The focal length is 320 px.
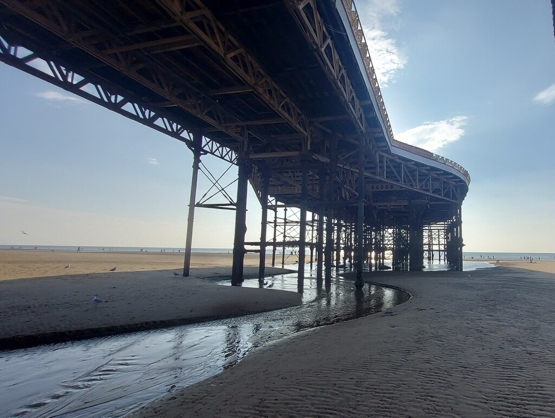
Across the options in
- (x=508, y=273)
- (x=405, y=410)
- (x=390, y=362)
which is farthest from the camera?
(x=508, y=273)

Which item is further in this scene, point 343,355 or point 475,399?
point 343,355

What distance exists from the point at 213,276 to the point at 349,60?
44.9 ft

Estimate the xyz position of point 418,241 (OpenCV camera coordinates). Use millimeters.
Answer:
(14047, 3248, 31812)

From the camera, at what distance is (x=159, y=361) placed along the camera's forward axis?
18.4 ft

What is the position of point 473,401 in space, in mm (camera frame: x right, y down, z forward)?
(2076, 2033, 3365)

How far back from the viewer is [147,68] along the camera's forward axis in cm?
1122

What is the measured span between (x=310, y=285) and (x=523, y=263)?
2145 inches

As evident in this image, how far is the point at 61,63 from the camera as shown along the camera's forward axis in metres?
10.9

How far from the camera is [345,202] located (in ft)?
56.4

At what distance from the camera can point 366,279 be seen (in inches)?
874

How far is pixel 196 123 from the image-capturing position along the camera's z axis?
17.0m

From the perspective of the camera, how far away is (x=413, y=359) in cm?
475

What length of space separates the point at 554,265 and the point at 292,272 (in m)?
39.5

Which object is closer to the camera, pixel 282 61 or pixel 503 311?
pixel 503 311

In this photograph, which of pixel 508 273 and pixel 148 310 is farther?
pixel 508 273

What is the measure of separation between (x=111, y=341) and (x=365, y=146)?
16.6 metres

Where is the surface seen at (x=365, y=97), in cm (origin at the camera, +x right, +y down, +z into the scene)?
(433, -549, 1575)

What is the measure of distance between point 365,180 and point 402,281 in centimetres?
1146

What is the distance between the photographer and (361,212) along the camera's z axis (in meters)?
17.0

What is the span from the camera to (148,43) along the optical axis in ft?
30.3

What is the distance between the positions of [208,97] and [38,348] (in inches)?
409

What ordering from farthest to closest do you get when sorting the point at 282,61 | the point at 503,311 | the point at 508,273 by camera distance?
1. the point at 508,273
2. the point at 282,61
3. the point at 503,311
